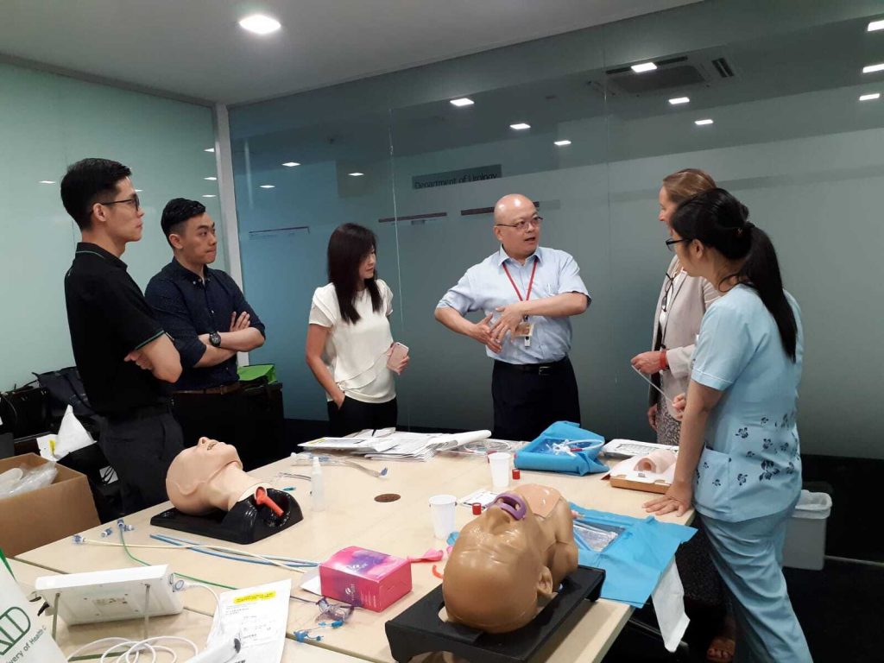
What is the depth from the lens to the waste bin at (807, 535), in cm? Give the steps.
Edges: (812, 491), (802, 569)
True span parallel to the image plane: about 36.2 cm
Span in the image = sqrt((812 - 802)^2 + (569 - 491)^2) = 79 px
Focal length: about 620 px
Depth = focal length * true span / span in the image = 620 * 36.2 / 79 = 284.1 cm
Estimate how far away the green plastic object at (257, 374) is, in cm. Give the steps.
Edges: (238, 373), (276, 373)
True span parallel to the image plane: about 27.9 cm
Span in the image = 276 - 238 = 38 px
Depth = focal length * true span / span in the image = 620 * 27.9 / 38 = 455.2 cm
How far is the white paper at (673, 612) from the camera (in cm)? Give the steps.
Edges: (674, 560), (671, 652)
True span parallel to the image plane: about 20.5 cm
Span in the image = sqrt((674 - 671)^2 + (652 - 560)^2) = 92 px
Depth = focal length * true span / span in the image = 620 * 20.5 / 92 = 138.2 cm
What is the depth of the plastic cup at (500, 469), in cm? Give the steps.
Edges: (497, 452), (503, 490)
True span parallel to the image plane: about 12.1 cm
Span in the image = sqrt((503 - 497)^2 + (490 - 452)^2) = 38 px
Depth = focal length * true span / span in the image = 620 * 12.1 / 38 = 197.4 cm
